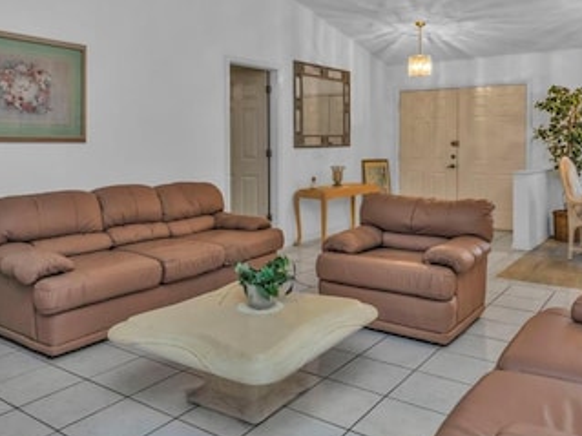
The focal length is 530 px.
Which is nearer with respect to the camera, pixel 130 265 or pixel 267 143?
pixel 130 265

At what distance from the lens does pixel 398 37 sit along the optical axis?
665 centimetres

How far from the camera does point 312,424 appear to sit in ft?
8.10

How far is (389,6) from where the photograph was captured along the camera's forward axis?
5647 millimetres

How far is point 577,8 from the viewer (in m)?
5.11

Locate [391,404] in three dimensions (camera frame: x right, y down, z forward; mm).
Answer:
(487, 871, 2637)

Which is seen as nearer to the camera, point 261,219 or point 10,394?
point 10,394

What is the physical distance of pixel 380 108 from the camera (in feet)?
26.0

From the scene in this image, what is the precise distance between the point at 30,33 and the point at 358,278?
2.91 m

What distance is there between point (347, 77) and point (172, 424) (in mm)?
5396

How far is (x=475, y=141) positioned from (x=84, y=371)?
5975mm

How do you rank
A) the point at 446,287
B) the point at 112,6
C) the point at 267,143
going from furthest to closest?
the point at 267,143
the point at 112,6
the point at 446,287

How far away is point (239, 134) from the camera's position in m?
6.36

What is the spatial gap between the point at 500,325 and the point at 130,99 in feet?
11.1

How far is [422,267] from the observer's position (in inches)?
130

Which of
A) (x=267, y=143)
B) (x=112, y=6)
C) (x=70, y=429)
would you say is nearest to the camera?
(x=70, y=429)

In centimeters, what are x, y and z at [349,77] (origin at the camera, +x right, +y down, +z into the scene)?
(81, -193, 698)

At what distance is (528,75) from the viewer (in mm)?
6781

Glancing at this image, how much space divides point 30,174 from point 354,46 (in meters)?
4.68

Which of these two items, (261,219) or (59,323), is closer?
(59,323)

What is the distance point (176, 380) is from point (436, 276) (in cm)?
159

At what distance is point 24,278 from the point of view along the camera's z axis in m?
3.21

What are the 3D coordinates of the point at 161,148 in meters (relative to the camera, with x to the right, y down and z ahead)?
(-1.16, -0.64, 4.77)
